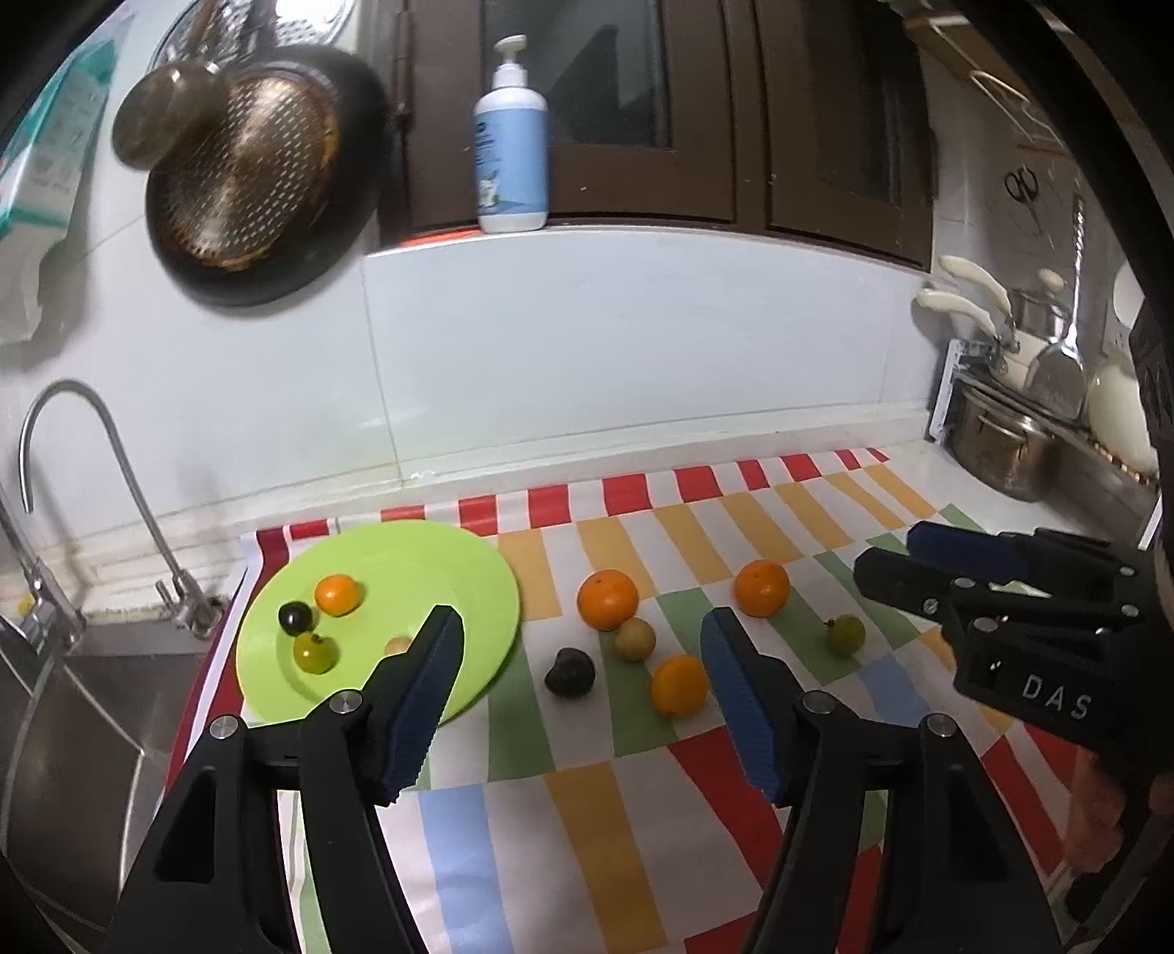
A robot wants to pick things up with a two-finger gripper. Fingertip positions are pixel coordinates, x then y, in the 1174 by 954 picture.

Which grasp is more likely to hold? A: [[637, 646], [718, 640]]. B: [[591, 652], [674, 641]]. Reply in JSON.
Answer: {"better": "B", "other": "finger_hits_object"}

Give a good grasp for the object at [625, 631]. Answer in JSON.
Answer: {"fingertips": [[599, 647], [670, 650]]}

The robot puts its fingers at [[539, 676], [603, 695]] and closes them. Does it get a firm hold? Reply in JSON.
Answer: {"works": true}

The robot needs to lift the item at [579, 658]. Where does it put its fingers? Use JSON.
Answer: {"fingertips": [[528, 686], [613, 679]]}

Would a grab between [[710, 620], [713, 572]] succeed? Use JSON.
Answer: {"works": false, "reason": "misses"}

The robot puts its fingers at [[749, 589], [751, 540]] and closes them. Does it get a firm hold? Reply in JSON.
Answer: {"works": false, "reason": "finger_hits_object"}

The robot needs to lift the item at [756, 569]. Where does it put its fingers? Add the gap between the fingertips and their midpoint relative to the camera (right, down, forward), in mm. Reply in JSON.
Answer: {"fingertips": [[709, 593], [803, 600]], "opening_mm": 72, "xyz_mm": [125, 70, 299]}

